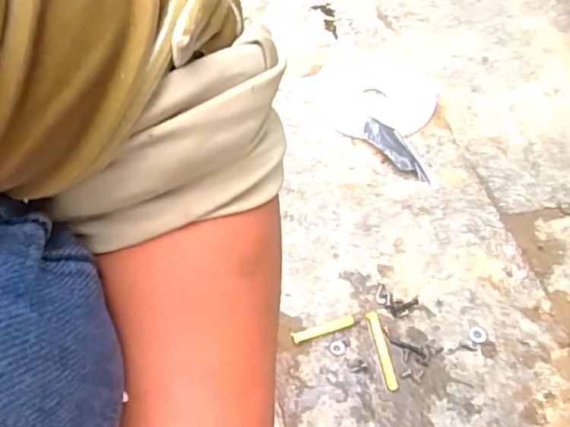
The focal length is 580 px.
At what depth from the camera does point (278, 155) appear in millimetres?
216

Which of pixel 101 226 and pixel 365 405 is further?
pixel 365 405

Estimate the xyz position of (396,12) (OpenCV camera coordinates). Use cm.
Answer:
(18.3, -33.0, 95.3)

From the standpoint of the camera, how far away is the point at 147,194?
0.187 m

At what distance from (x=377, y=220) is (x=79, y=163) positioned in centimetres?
54.1

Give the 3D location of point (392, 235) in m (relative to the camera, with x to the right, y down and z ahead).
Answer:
(0.124, 0.026, 0.667)

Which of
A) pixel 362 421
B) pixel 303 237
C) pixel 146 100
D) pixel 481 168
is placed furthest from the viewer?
pixel 481 168

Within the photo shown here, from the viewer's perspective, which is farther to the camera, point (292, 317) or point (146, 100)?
point (292, 317)

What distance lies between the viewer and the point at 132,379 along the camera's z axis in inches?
7.96

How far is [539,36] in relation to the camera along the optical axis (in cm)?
93.1

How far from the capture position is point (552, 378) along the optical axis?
570 millimetres

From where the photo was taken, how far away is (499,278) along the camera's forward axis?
2.097 ft

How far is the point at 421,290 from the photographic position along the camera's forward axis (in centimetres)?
62.2

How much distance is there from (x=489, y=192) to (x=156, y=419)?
60.4cm

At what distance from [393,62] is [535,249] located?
1.150 ft

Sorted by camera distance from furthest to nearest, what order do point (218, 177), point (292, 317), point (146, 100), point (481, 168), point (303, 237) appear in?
point (481, 168)
point (303, 237)
point (292, 317)
point (218, 177)
point (146, 100)

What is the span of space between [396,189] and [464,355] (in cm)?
22.0

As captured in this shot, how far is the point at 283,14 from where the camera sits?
93.2 centimetres

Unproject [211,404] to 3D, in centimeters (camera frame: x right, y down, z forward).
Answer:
(-2.5, 6.6, 20.1)

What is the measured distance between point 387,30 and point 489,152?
282 millimetres

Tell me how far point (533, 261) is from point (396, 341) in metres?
0.200

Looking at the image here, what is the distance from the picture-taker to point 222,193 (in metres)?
0.195

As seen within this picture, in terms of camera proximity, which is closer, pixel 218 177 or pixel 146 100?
pixel 146 100
